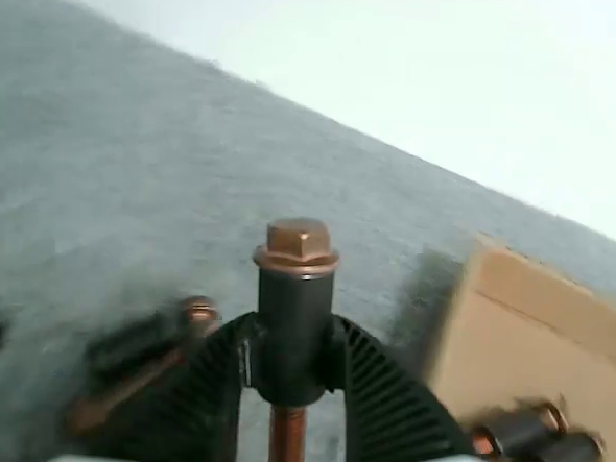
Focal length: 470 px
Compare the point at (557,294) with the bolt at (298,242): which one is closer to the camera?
When the point at (557,294) and the bolt at (298,242) are compared by distance to the camera, the closer is the bolt at (298,242).

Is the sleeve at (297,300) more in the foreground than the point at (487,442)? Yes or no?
Yes.

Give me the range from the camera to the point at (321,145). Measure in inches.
The range from the camera to the point at (321,145) is 16.4 inches.

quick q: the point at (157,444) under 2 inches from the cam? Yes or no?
No.

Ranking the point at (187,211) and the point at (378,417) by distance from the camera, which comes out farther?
Comparing how far the point at (187,211) and the point at (378,417) are from the camera, the farther is the point at (187,211).

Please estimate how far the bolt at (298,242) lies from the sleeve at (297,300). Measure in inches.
The distance from the bolt at (298,242) to the sleeve at (297,300) is 0.6 inches.

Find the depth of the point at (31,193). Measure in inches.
Relative to the camera, the point at (31,193) sits at a depth of 11.0 inches.

